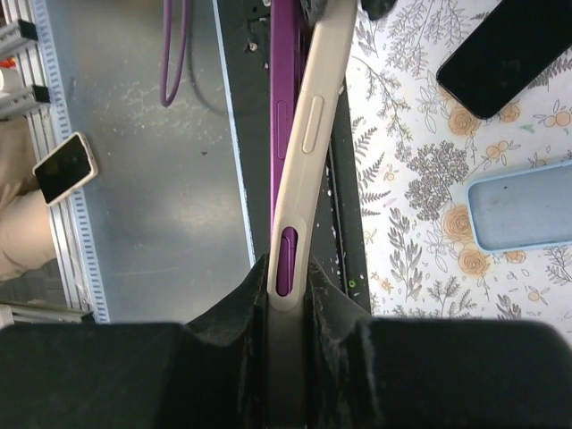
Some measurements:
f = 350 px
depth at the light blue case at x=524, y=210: 338 millimetres
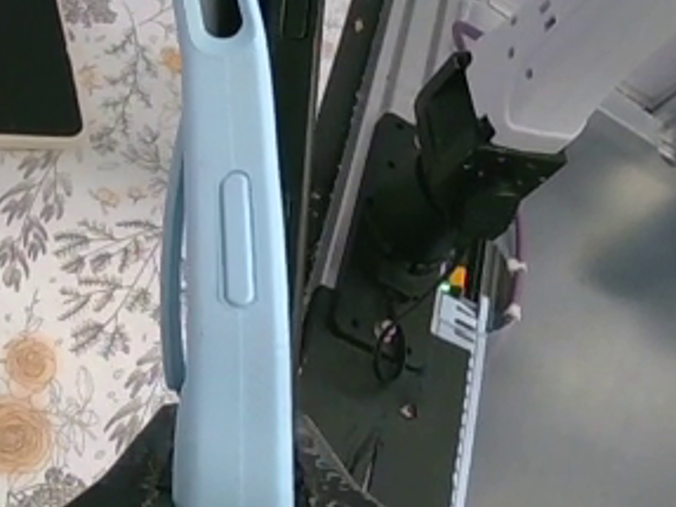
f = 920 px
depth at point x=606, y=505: 635 millimetres
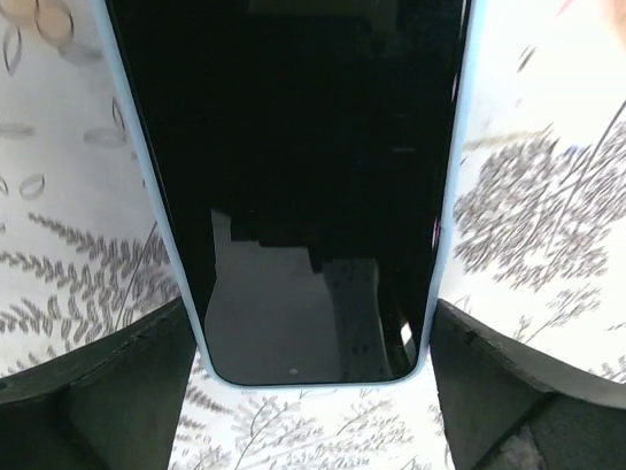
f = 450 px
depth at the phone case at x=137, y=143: 105 millimetres
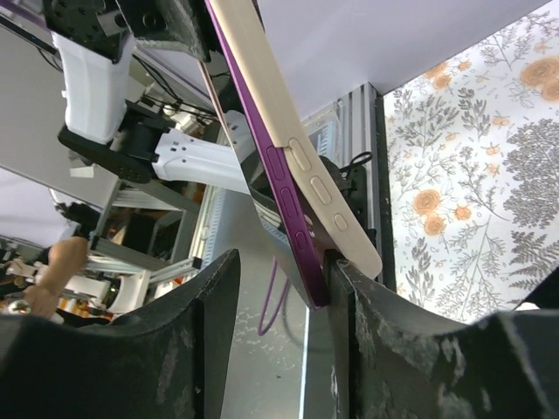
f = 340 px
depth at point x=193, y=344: 78 millimetres
